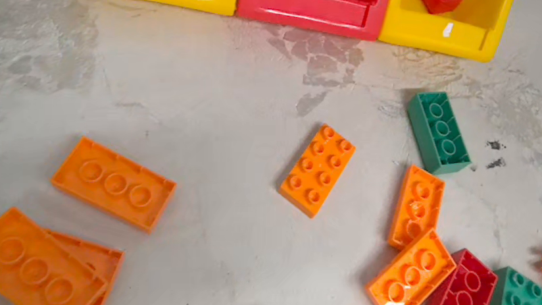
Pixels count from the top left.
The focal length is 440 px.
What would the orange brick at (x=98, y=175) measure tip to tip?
Approximately 6.4 centimeters
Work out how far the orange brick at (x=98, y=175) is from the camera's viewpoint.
Approximately 27.0 centimeters
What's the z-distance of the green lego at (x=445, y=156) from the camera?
Approximately 36.4 centimeters
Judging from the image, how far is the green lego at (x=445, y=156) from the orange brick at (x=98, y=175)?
Approximately 25.3 centimeters
